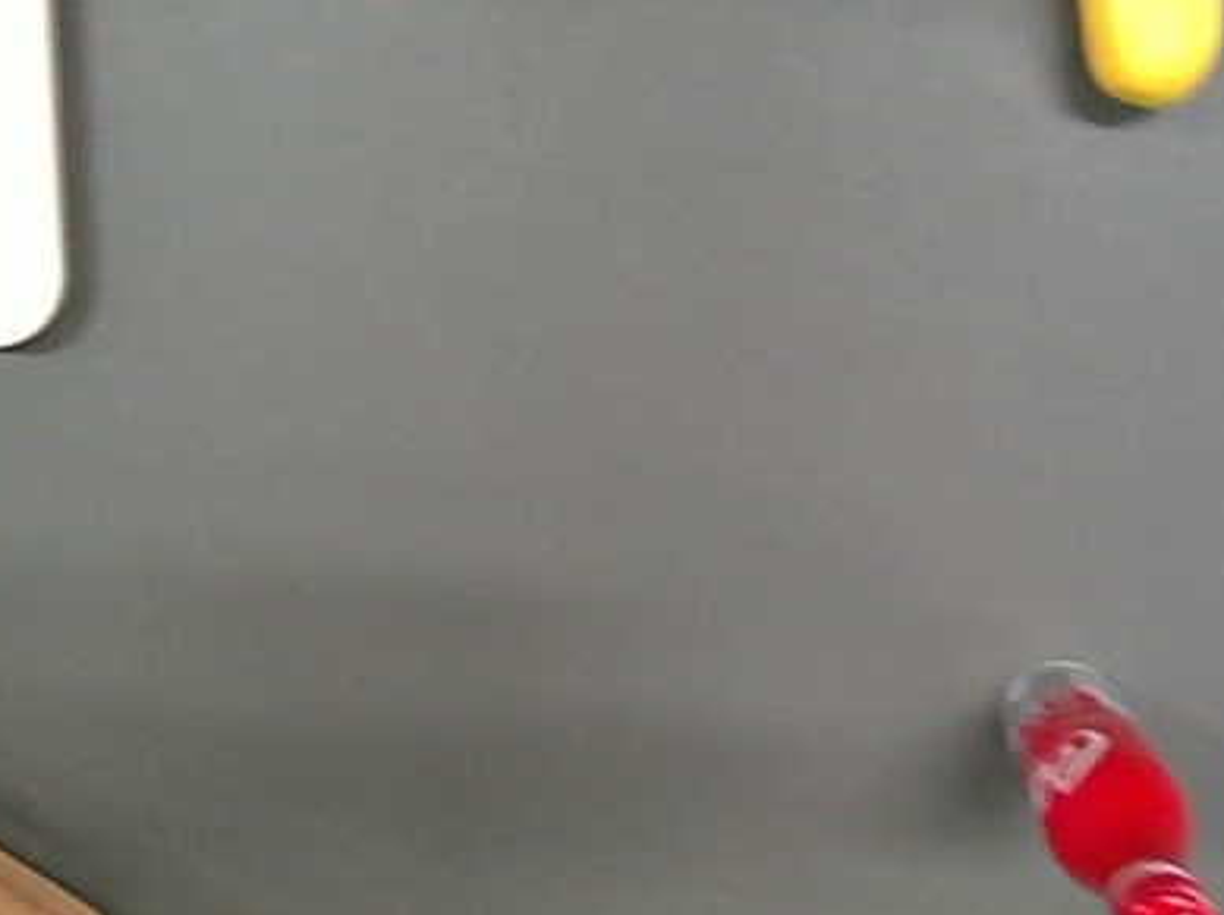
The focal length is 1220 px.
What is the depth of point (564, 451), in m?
0.523
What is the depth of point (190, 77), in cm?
49.6
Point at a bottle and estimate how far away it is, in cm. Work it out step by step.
Position in the image: (1112, 815)
Endpoints: (1056, 855), (1171, 778)
Apparent size = √((1171 - 1056)² + (855 - 778)²) = 138 px
True size ≈ 4.8 cm
Distance = focal length × true size / apparent size = 1220 × 4.8 / 138 = 42.4 cm
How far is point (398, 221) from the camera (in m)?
0.505
